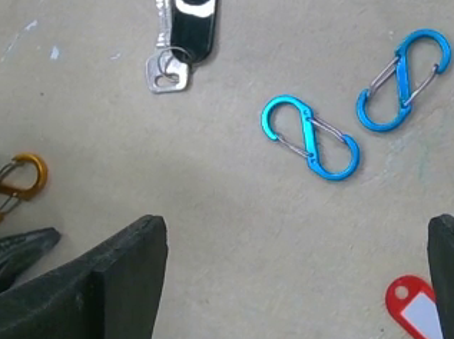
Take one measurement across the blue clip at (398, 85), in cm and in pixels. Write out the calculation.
Physical size: about 5.2 cm
Opposite edges: (365, 126), (441, 34)
Apparent size = sqrt((441 - 365)^2 + (126 - 34)^2) = 119 px
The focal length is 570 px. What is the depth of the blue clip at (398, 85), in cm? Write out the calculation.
Depth = focal length * physical size / apparent size = 570 * 5.2 / 119 = 24.9 cm
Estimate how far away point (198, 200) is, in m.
0.28
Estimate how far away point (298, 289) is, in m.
0.27
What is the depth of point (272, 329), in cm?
27.1
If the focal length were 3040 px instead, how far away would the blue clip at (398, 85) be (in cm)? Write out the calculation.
Depth = focal length * physical size / apparent size = 3040 * 5.2 / 119 = 132.8 cm
